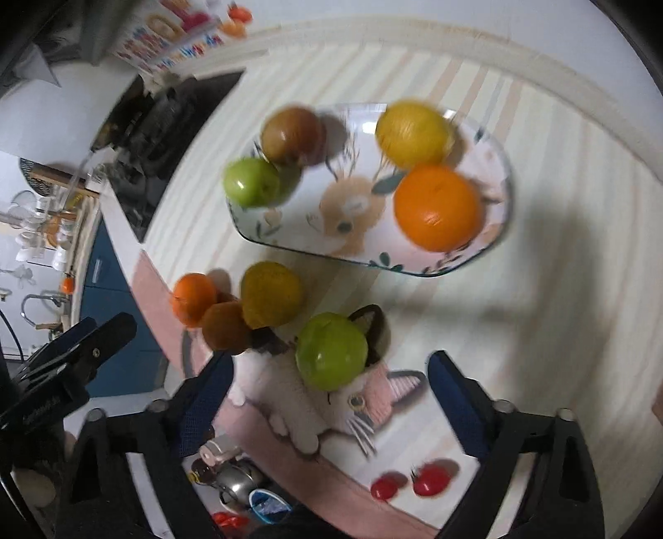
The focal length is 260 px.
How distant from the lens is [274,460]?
0.754 feet

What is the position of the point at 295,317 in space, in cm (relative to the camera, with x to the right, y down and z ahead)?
(-3.0, 3.1, 21.8)

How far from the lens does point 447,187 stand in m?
0.14

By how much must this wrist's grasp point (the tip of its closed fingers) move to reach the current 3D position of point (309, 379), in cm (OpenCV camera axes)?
(-1.6, 3.7, 5.3)

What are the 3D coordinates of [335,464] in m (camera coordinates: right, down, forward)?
(0.006, 0.177, 0.204)

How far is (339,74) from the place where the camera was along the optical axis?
0.26 m

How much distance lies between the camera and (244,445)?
0.25m

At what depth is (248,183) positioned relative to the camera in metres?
0.22

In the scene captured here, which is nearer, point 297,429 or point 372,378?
point 372,378

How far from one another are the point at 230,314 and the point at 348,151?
195 millimetres

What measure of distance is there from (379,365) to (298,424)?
0.10 metres

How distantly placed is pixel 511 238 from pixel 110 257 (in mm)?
1360

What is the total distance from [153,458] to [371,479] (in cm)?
21.9

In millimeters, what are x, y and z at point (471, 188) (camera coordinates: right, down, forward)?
(95, -63, 144)

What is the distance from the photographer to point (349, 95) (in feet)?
0.83

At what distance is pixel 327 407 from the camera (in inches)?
8.50

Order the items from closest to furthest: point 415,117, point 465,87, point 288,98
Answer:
point 415,117 → point 465,87 → point 288,98

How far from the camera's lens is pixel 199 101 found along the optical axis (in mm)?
404

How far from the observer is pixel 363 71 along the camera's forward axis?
0.25 m

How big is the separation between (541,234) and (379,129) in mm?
162

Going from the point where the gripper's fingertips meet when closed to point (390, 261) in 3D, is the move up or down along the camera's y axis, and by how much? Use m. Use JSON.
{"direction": "up", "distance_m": 0.051}

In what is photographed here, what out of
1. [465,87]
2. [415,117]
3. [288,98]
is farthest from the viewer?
[288,98]

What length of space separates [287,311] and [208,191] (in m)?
0.24

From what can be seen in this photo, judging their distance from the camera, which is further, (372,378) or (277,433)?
(277,433)

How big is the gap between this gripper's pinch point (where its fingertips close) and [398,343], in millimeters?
91

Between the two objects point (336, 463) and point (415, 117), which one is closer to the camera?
point (415, 117)

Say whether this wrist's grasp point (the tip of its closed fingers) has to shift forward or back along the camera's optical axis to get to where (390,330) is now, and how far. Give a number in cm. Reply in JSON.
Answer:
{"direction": "forward", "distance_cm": 7.5}
